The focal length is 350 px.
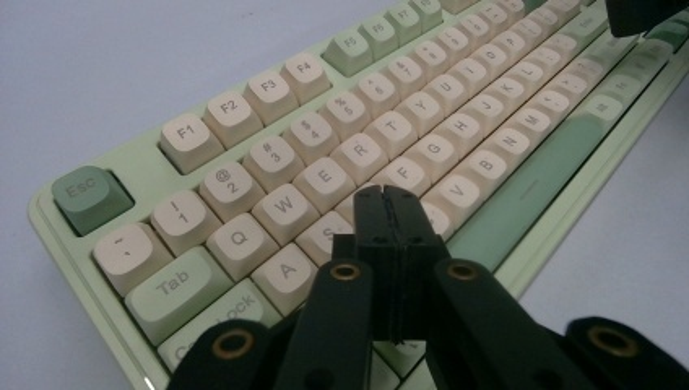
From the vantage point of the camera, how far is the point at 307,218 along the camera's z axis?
0.409 ft

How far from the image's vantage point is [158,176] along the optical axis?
13.0 cm

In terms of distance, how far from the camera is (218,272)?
111mm

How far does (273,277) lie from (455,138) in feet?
0.30

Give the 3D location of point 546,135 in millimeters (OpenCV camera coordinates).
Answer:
(92, -27, 160)

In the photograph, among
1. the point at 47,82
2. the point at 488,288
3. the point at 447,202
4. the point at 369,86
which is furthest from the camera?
the point at 47,82

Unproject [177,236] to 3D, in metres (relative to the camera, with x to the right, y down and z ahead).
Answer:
(-0.053, 0.013, 0.113)

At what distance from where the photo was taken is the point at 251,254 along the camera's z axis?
4.48 inches

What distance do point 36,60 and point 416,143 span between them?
0.739ft

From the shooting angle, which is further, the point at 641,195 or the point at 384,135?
the point at 641,195

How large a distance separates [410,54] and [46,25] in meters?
0.23

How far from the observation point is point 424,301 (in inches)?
2.90

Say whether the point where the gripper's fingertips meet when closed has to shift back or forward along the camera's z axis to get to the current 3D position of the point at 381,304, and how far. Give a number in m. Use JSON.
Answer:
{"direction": "back", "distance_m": 0.038}

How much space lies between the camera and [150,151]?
0.443ft

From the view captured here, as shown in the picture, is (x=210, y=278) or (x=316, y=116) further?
(x=316, y=116)

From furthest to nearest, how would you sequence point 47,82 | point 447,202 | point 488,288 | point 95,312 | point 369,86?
1. point 47,82
2. point 369,86
3. point 447,202
4. point 95,312
5. point 488,288

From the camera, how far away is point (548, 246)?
13.1 centimetres

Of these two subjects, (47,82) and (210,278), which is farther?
(47,82)

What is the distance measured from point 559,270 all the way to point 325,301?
130 mm

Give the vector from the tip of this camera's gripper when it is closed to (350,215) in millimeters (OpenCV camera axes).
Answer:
(-8, 0, 12)

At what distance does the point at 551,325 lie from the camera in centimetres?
13.5

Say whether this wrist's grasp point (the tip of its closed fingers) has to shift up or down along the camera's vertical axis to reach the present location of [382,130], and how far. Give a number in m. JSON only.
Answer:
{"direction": "up", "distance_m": 0.034}

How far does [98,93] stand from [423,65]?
0.576ft

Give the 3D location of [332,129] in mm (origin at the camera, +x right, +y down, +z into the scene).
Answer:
(-5, -26, 141)

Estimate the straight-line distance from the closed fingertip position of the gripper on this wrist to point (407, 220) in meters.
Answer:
0.03

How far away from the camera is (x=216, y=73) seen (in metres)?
0.21

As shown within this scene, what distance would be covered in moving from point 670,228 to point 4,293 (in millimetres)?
284
